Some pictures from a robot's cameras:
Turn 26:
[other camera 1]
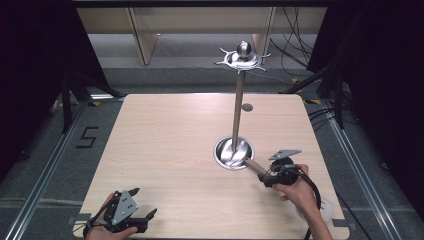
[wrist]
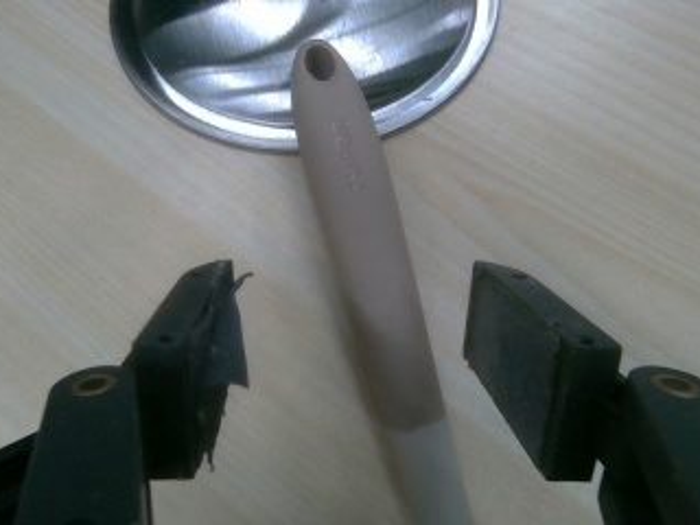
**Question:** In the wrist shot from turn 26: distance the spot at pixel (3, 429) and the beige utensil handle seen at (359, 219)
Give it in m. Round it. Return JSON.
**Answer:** {"estimate_m": 0.12}

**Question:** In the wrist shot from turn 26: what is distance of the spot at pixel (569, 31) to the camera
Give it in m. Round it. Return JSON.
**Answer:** {"estimate_m": 0.18}

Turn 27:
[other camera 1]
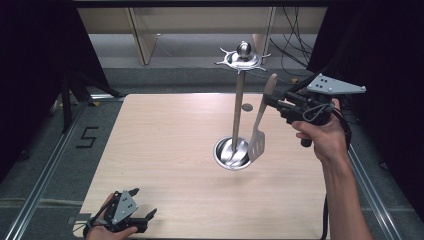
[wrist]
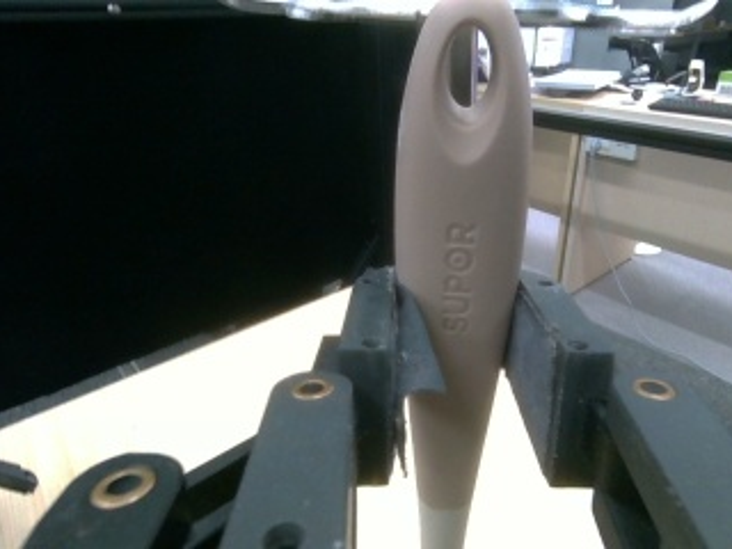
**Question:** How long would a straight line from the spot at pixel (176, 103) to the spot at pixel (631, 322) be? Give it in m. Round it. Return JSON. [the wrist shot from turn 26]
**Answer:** {"estimate_m": 0.16}

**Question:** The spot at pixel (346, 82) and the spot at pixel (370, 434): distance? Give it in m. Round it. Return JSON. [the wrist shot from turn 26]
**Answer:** {"estimate_m": 0.10}

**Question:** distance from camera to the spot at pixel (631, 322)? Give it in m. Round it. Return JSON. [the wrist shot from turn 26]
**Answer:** {"estimate_m": 0.15}

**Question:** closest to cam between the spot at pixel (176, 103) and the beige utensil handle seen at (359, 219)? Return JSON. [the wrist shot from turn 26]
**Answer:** {"estimate": "beige utensil handle seen at (359, 219)"}

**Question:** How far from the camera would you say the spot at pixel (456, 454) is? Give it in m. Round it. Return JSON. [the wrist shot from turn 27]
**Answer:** {"estimate_m": 0.11}

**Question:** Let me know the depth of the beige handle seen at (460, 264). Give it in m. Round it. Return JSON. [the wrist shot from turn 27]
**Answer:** {"estimate_m": 0.09}

